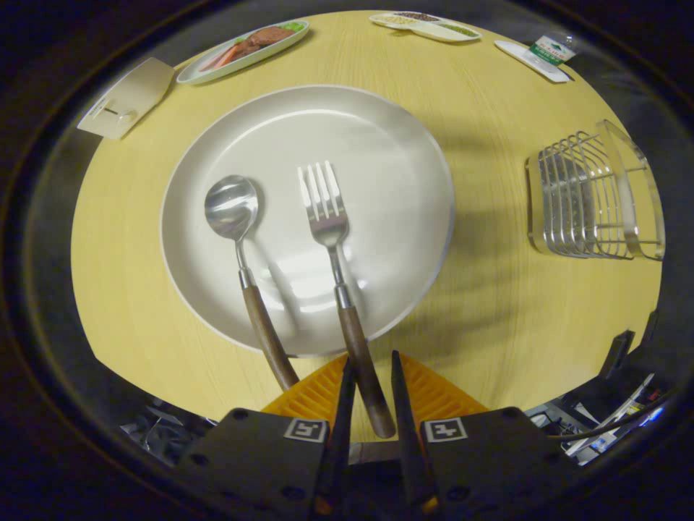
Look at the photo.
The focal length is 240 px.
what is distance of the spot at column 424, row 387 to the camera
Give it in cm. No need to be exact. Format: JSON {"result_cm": 9}
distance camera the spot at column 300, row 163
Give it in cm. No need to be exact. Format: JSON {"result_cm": 15}
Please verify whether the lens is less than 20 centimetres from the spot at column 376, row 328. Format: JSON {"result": true}
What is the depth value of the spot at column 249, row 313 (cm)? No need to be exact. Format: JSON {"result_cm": 13}
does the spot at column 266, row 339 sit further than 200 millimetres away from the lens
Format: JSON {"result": false}
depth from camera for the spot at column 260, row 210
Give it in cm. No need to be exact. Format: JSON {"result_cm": 15}
